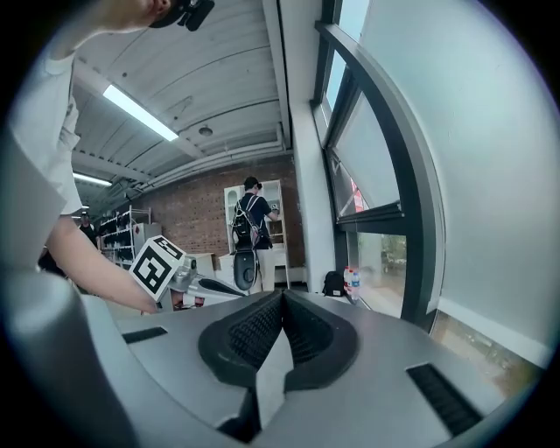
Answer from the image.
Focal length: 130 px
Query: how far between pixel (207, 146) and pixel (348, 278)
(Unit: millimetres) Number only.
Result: 3320
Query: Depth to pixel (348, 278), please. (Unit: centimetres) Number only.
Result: 104.7
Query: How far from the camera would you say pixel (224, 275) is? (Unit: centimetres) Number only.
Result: 188.2
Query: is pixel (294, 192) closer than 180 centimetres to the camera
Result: no
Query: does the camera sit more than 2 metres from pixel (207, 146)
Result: yes
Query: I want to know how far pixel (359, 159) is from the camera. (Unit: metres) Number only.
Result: 0.896
